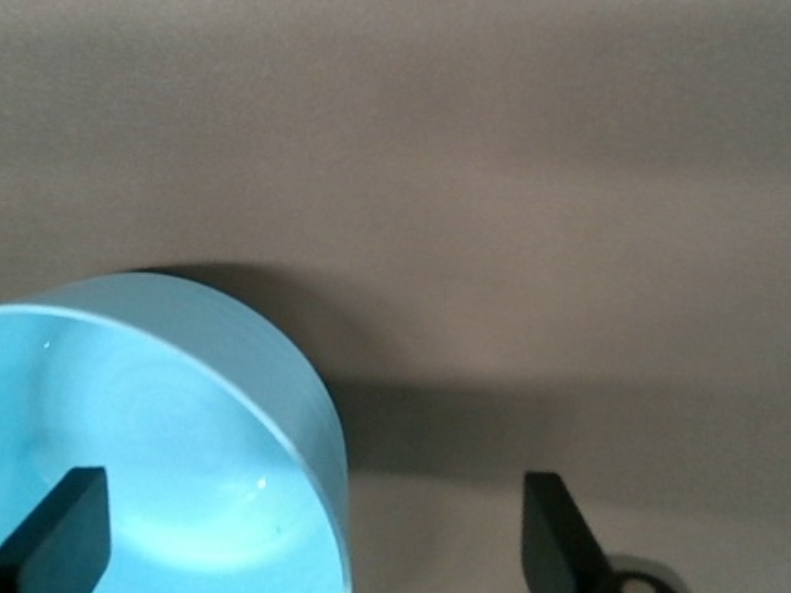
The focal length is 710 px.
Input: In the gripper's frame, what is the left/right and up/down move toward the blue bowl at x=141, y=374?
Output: 5.0 cm to the left / 1.8 cm up
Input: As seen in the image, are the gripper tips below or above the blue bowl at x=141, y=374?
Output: below
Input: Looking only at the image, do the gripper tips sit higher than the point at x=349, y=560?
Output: yes
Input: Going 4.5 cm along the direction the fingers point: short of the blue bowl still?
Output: no
